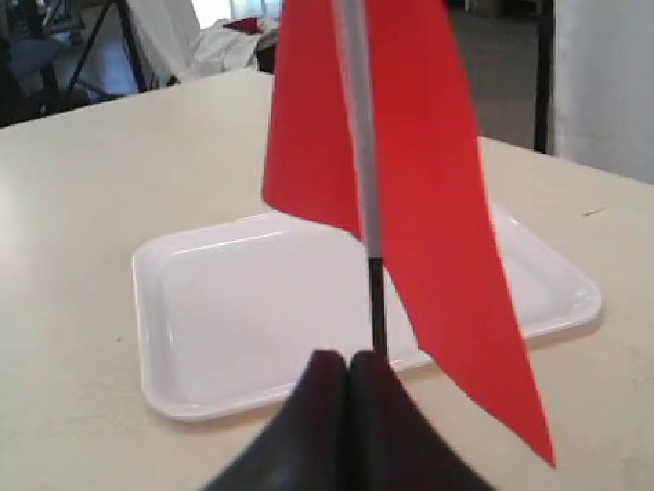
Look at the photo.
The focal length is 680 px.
Question: distance camera the point at (152,331)
Roughly is fine.
Answer: 41 cm

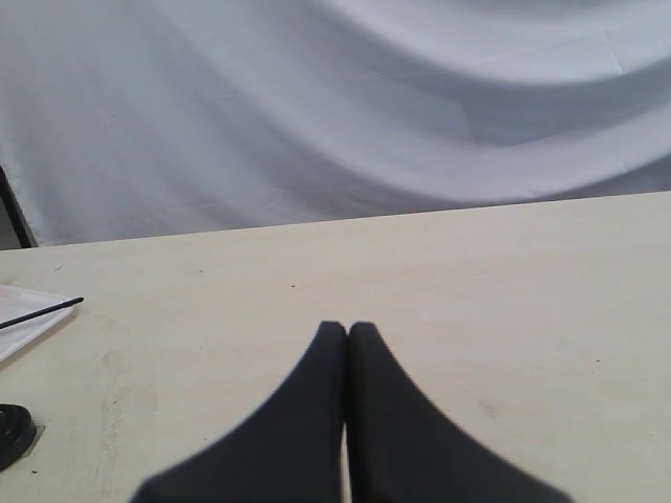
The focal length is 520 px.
Question: distance camera the point at (370,373)
Roughly is fine.
Answer: 9 cm

